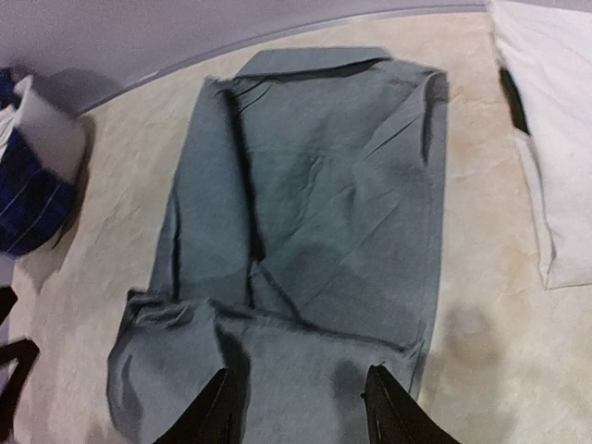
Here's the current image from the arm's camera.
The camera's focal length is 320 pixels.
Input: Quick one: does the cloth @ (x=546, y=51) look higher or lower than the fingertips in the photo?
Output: higher
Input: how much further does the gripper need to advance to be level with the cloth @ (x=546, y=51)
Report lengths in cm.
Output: 16.2
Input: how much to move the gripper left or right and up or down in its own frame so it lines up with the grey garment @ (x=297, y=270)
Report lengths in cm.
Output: left by 0.1, then down by 4.6
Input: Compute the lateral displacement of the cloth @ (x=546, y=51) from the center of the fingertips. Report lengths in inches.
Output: right by 8.3
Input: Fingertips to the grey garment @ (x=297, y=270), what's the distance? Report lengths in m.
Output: 0.144
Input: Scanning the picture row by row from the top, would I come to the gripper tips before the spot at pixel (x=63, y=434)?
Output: yes
